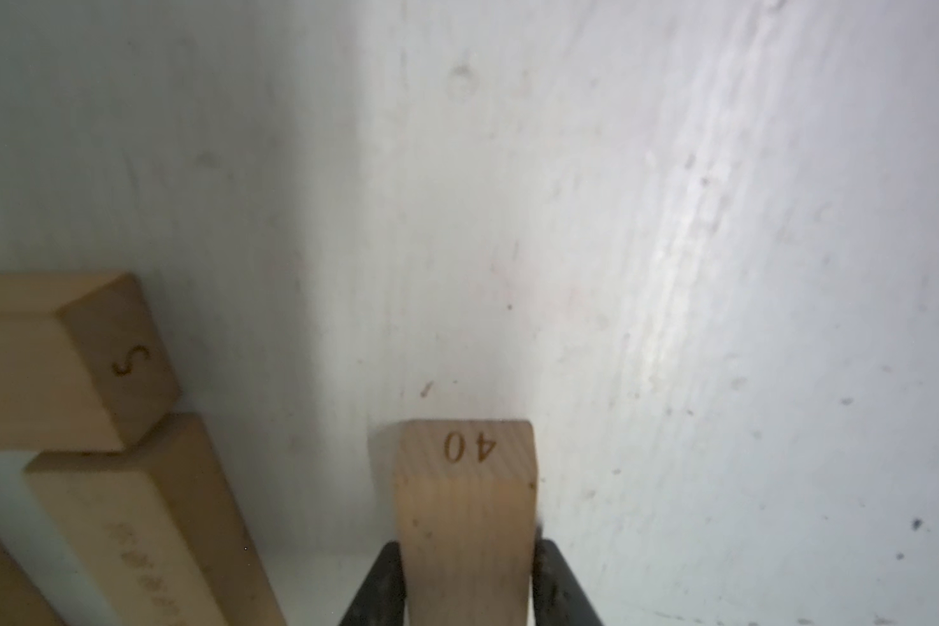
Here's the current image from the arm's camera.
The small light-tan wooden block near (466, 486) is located 34 millimetres from the end effector's fingertips.
